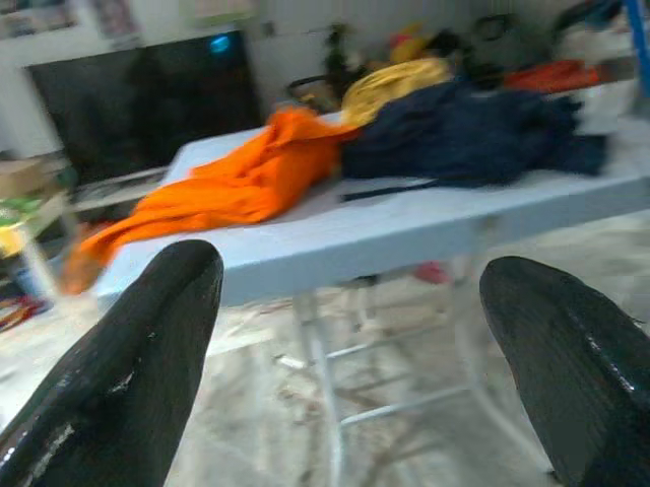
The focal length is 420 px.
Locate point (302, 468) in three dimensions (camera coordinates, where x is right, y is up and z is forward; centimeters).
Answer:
(-5.9, -52.9, 96.4)

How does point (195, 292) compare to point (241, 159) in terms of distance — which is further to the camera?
point (241, 159)

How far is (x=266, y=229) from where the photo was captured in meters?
0.433

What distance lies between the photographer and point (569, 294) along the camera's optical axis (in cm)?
7.4

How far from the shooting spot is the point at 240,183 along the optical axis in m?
0.537

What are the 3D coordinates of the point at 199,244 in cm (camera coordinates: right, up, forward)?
(-3.0, 0.0, 9.6)

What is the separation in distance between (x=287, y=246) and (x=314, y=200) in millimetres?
114

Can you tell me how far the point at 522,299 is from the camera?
0.085m

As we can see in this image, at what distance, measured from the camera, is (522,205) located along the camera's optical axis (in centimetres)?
40.5

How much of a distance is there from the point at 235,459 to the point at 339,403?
0.297m

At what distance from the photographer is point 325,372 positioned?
2.874 feet

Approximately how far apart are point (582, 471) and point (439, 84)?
1.812ft

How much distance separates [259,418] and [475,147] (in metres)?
0.935

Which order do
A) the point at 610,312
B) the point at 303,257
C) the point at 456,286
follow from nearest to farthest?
1. the point at 610,312
2. the point at 303,257
3. the point at 456,286

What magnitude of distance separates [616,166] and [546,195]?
121 mm

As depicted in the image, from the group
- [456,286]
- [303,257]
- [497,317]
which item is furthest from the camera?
[456,286]

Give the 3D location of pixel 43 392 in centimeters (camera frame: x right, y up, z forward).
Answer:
(-4.1, -2.1, 5.8)

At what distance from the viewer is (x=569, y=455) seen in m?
0.069

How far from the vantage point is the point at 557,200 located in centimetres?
41.2

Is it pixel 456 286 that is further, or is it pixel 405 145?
pixel 456 286

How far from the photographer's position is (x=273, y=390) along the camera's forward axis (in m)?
1.186

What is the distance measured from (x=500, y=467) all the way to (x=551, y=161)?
2.370 ft

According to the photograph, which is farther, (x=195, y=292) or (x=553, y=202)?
(x=553, y=202)
